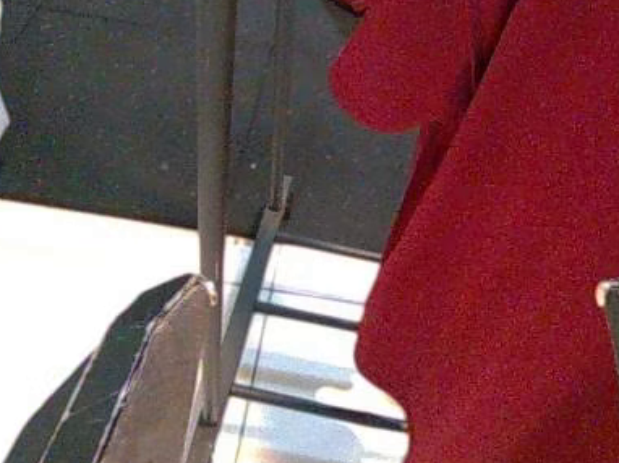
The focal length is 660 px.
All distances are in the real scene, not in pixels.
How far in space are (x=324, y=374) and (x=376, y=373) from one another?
281 mm

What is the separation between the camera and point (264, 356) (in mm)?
847

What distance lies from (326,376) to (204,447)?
0.559 ft

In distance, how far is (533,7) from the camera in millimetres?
275

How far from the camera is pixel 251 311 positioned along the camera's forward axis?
0.878m

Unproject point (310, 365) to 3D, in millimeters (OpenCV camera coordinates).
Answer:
(2, 171, 847)

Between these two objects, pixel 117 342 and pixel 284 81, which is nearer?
pixel 117 342

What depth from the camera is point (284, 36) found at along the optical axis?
2.599ft

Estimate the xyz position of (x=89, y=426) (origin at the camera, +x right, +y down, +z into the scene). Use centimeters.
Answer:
(-2.4, 2.2, 7.6)

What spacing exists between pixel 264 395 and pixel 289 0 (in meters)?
0.472

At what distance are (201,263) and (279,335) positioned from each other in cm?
40.3

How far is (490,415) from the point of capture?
1.474 feet

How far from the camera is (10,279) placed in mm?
879

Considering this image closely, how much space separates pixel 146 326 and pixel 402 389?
0.484 m

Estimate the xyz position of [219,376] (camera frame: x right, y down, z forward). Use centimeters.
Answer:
(-10.0, 16.2, 75.2)

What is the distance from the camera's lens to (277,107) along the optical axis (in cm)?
88.9

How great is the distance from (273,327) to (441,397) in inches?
15.81

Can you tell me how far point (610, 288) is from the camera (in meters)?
0.108

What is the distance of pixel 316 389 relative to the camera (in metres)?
0.834
